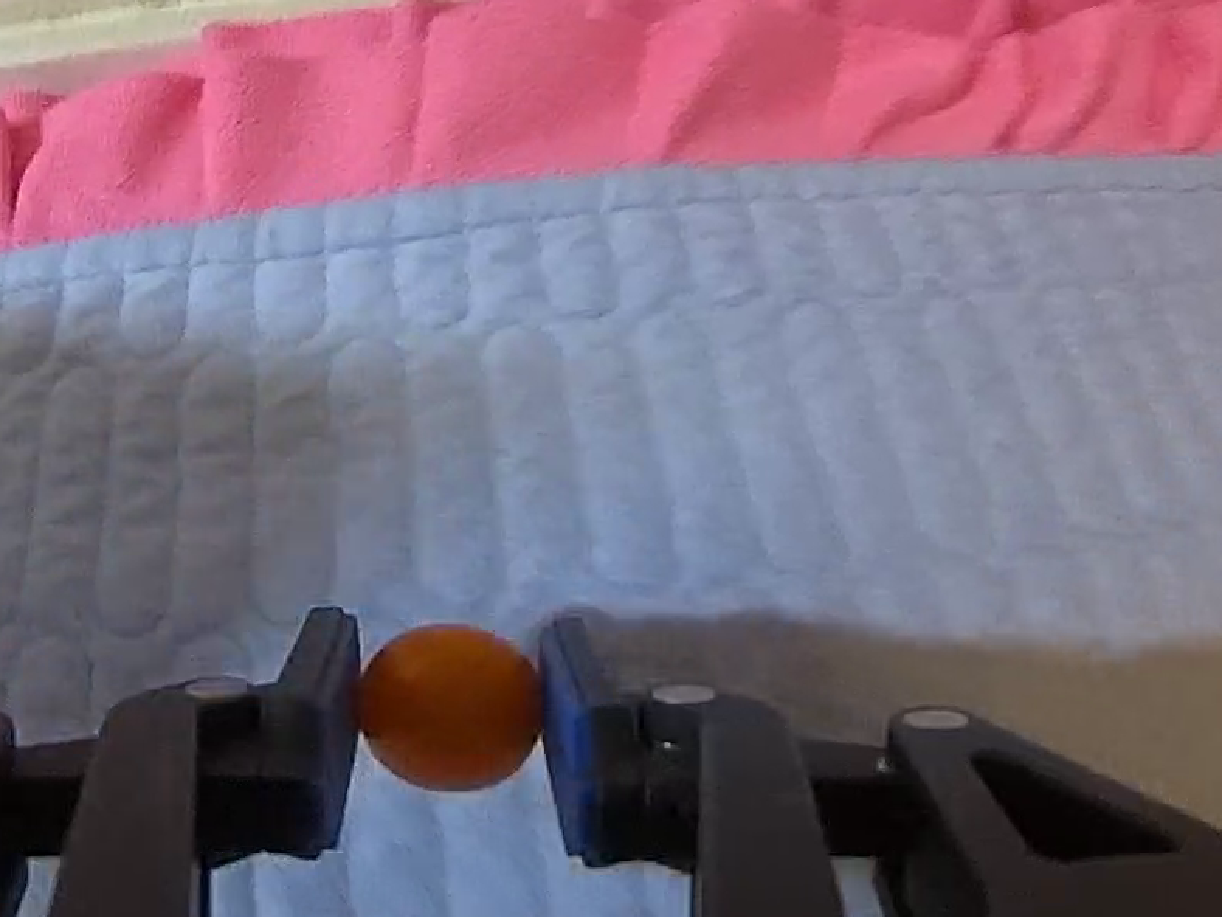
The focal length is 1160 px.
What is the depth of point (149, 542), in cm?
21.9
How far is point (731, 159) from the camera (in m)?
0.267
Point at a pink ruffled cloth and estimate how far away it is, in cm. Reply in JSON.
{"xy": [602, 87], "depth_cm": 27.1}
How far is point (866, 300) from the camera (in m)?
0.242
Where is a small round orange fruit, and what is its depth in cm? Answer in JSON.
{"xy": [448, 711], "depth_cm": 12.6}
